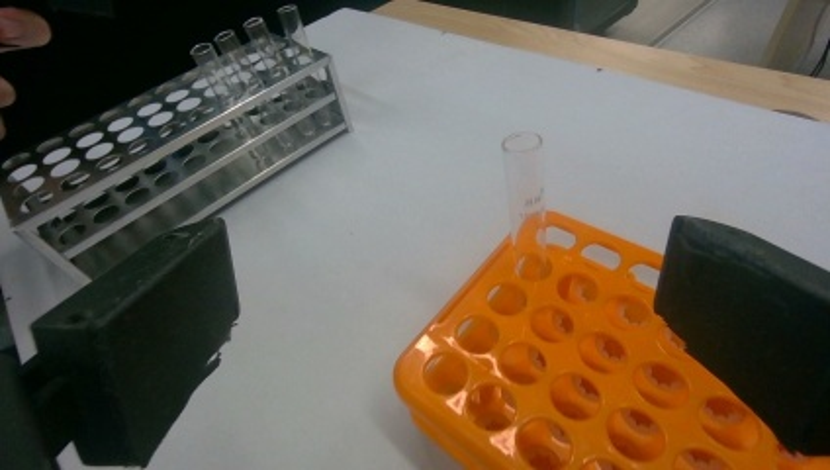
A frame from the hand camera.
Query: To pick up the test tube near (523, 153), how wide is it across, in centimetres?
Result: ~1.3 centimetres
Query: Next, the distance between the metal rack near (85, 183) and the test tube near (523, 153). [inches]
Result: ~11.0 inches
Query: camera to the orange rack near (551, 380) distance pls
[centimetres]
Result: ~16.6 centimetres
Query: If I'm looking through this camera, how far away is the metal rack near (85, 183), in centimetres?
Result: ~27.3 centimetres
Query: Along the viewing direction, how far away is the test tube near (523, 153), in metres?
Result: ~0.159 metres
